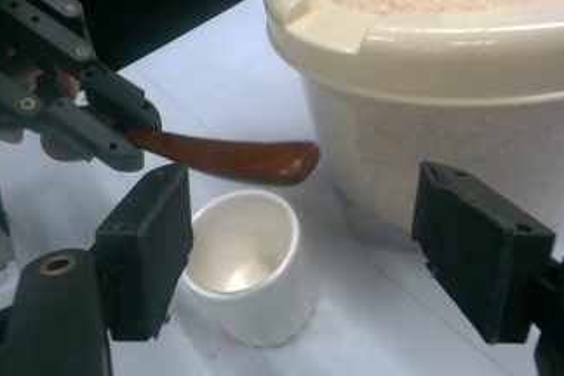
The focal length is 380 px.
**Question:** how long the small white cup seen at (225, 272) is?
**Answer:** 8.4 centimeters

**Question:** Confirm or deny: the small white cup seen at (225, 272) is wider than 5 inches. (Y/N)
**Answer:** N

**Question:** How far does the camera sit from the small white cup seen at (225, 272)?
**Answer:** 22.8 centimeters

